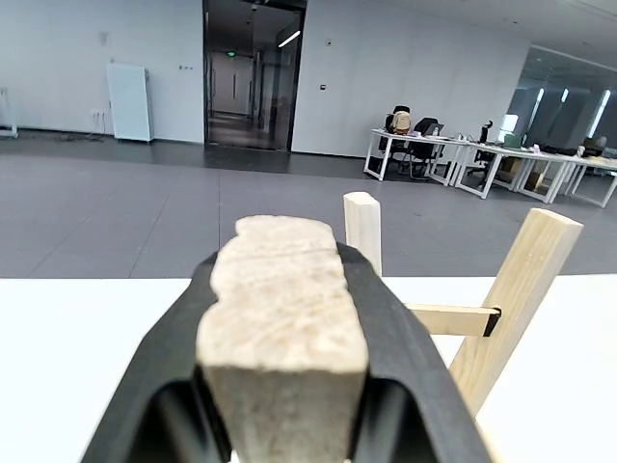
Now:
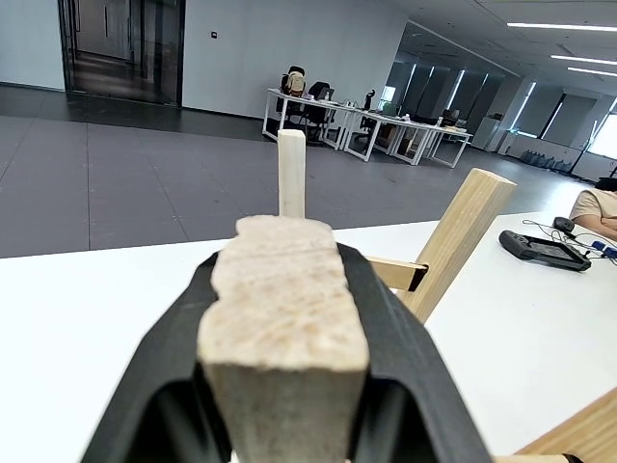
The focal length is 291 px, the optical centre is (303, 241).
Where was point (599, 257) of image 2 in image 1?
out of view
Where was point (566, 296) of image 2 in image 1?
out of view
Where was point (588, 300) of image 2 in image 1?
out of view
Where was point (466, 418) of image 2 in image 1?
on the gripper
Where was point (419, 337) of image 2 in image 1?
on the gripper
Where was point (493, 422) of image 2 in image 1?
out of view
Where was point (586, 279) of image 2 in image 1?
out of view
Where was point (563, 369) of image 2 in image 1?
out of view
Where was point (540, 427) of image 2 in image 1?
out of view
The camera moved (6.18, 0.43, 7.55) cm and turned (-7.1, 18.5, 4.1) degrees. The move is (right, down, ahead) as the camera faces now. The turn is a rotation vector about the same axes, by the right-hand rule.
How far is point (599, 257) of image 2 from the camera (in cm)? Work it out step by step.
Same point in image 1: out of view, so can't triangulate
Estimated depth ≈ 87.7 cm
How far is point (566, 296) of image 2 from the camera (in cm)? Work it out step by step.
Same point in image 1: out of view, so can't triangulate
Estimated depth ≈ 59.6 cm
